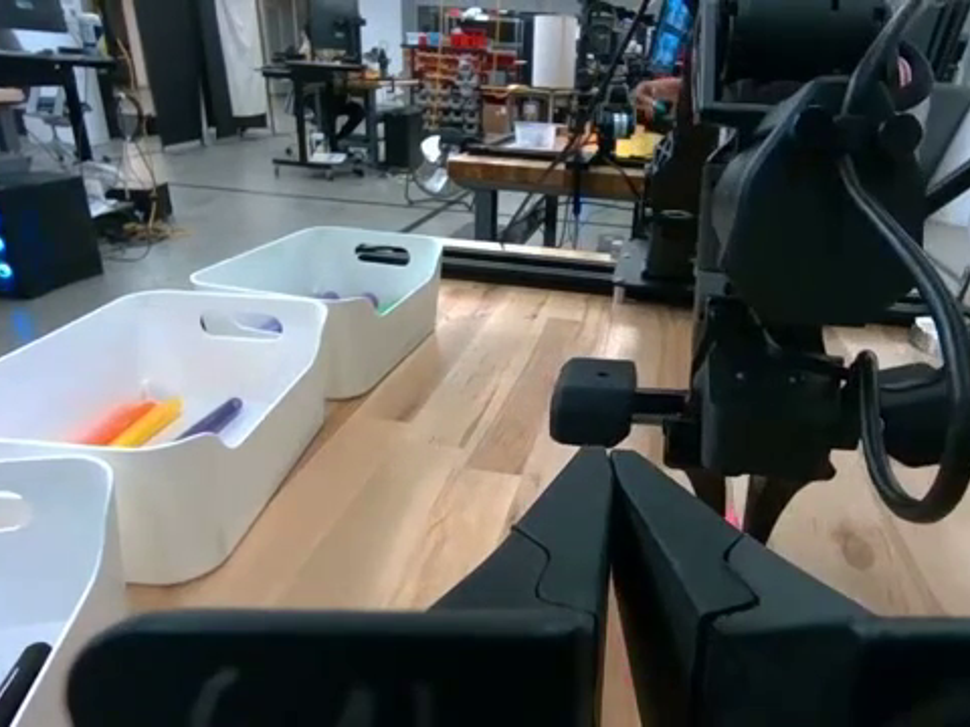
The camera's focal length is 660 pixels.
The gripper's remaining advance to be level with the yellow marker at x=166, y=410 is 30 cm.
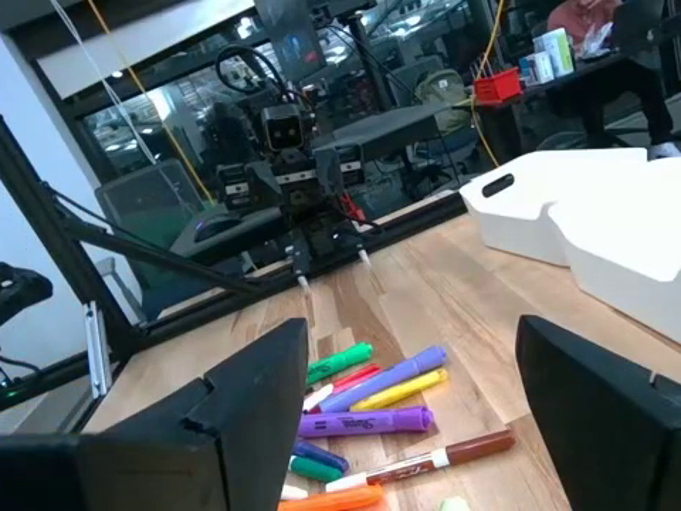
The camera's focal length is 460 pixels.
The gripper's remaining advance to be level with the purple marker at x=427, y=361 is 25 cm.
